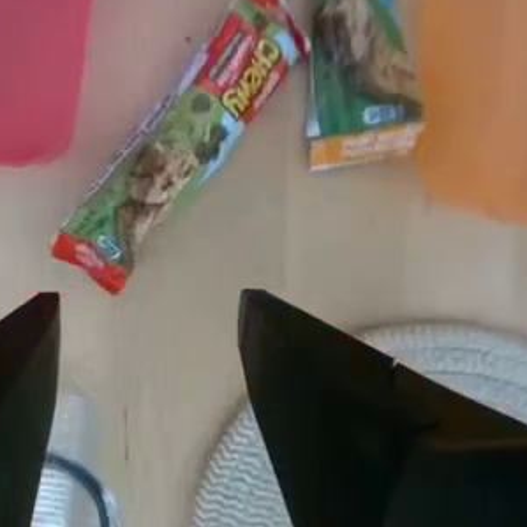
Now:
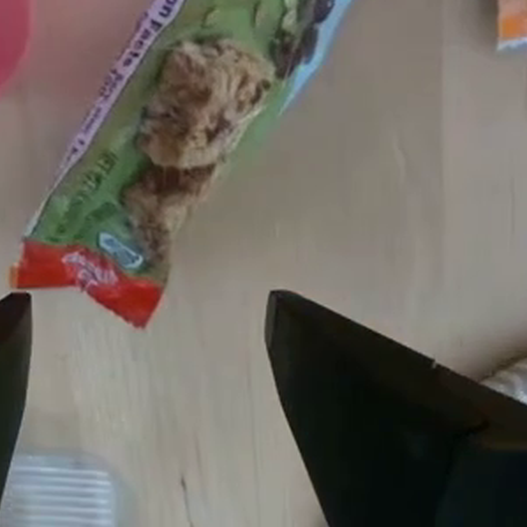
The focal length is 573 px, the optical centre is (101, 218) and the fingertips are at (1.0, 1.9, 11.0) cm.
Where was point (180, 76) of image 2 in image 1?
[151, 157]
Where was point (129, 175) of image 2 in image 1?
[120, 202]
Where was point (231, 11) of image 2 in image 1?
[179, 130]
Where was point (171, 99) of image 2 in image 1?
[146, 167]
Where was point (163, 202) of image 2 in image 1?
[135, 219]
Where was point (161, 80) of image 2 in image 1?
[142, 158]
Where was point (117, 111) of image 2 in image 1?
[118, 170]
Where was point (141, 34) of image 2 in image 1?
[134, 135]
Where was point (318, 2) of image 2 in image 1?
[221, 132]
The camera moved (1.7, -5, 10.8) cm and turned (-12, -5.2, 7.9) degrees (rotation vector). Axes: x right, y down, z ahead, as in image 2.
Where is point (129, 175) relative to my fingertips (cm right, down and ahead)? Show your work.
In image 1: (120, 202)
Lens distortion: small
Without the rotation = (120, 202) rotated by (12, 5.2, -7.9) degrees = (163, 73)
Parallax in y = 73 - 175 = -102 px
Pixels from centre = 73 - 218 = -145 px
Depth = (focal length * move down - pixels from centre * move ahead) / parallax = (573 * (-5) - (-145) * 10.8) / (-102) = (-2865 - (-1566)) / (-102) = -1299 / (-102) = 12.7 cm
Right of the camera = (x - centre x) * depth / focal length = (129 - 101) * 12.7 / 573 = 0.6 cm
Down from the camera = (y - centre y) * depth / focal length = (175 - 218) * 12.7 / 573 = -1.0 cm
From the fingertips = (right, down, depth) - fingertips = (0.6, -1.0, 12.7) - (1.0, 1.9, 11.0) = (-0.4, -2.9, 1.7) cm
If I closed now, would that point be between the fingertips? no
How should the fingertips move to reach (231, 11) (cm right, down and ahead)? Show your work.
In image 1: (179, 130)
Lens distortion: small, but the shift is too small to rely on once the turn is undone
Depth ≈ 11.2 cm
Right of the camera = (x - centre x) * depth / focal length = (231 - 101) * 11.2 / 573 = 2.5 cm
Down from the camera = (y - centre y) * depth / focal length = (11 - 218) * 11.2 / 573 = -4.0 cm
From the fingertips = (right, down, depth) - fingertips = (2.5, -4.0, 11.2) - (1.0, 1.9, 11.0) = (1.5, -5.9, 0.2) cm
If I closed now, would that point be between the fingertips? no
